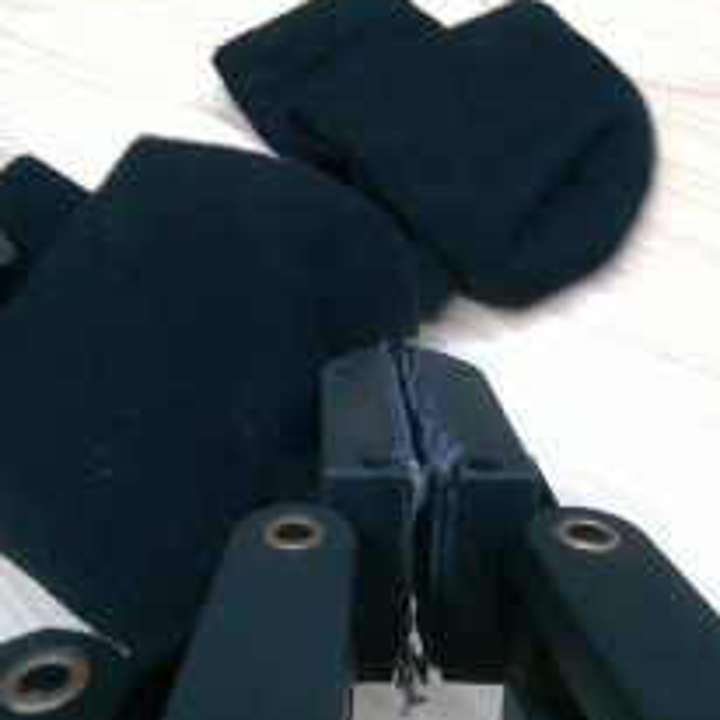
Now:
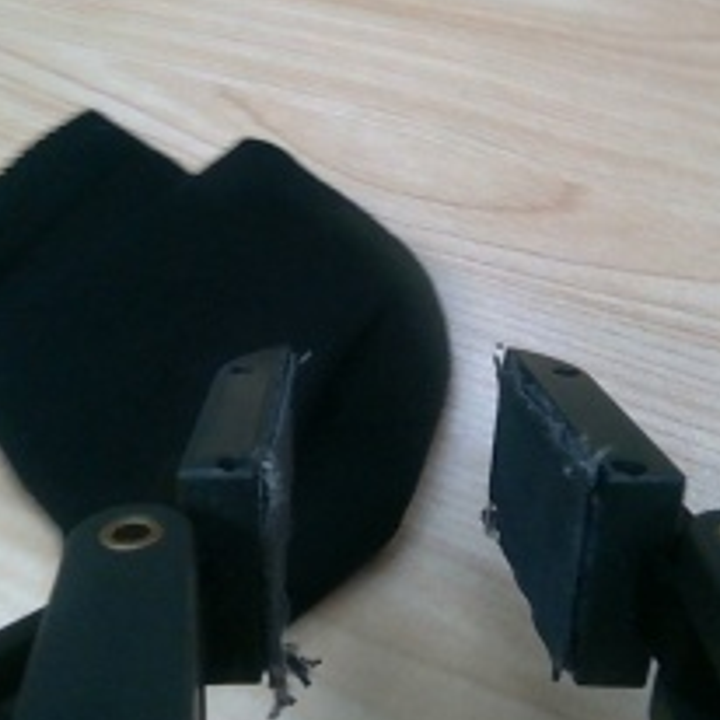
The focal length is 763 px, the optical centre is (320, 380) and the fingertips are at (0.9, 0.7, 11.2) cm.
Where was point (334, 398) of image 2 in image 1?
[574, 167]
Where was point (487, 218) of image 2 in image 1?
[673, 95]
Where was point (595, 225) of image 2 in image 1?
out of view
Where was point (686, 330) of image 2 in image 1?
out of view
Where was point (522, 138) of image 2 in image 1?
[701, 51]
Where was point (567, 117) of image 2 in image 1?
out of view
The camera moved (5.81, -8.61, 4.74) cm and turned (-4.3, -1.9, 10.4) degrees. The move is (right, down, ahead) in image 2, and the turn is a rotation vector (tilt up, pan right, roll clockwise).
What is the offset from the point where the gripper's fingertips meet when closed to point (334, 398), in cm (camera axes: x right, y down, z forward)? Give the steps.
Same point in image 1: (574, 167)
Lens distortion: small
Without the rotation = (574, 167) rotated by (4.3, 1.9, -10.4) degrees = (560, 55)
Shift in y = 55 − 398 = -343 px
Pixels from centre = 55 − 380 = -325 px
Depth = (focal length × move down − pixels from centre × move ahead) / shift = (763 × (-8.61) − (-325) × 4.74) / (-343) = (-6569.43 − (-1540.5)) / (-343) = -5028.93 / (-343) = 14.7 cm
Right of the camera = (x − centre x) × depth / focal length = (334 − 320) × 14.7 / 763 = 0.3 cm
Down from the camera = (y − centre y) × depth / focal length = (398 − 380) × 14.7 / 763 = 0.3 cm
Offset = (right, down, depth) − fingertips = (0.3, 0.3, 14.7) − (0.9, 0.7, 11.2) = (-0.6, -0.4, 3.5) cm
Between the fingers? no
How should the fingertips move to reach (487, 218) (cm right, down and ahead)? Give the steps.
Same point in image 1: (673, 95)
Lens distortion: small
Without the rotation = (673, 95) rotated by (4.3, 1.9, -10.4) degrees = (651, -42)
Shift in y = -42 − 218 = -260 px
Pixels from centre = -42 − 380 = -422 px
Depth = (focal length × move down − pixels from centre × move ahead) / shift = (763 × (-8.61) − (-422) × 4.74) / (-260) = (-6569.43 − (-2000.28)) / (-260) = -4569.15 / (-260) = 17.6 cm
Right of the camera = (x − centre x) × depth / focal length = (487 − 320) × 17.6 / 763 = 3.9 cm
Down from the camera = (y − centre y) × depth / focal length = (218 − 380) × 17.6 / 763 = -3.7 cm
Offset = (right, down, depth) − fingertips = (3.9, -3.7, 17.6) − (0.9, 0.7, 11.2) = (3.0, -4.4, 6.4) cm
Between the fingers? no
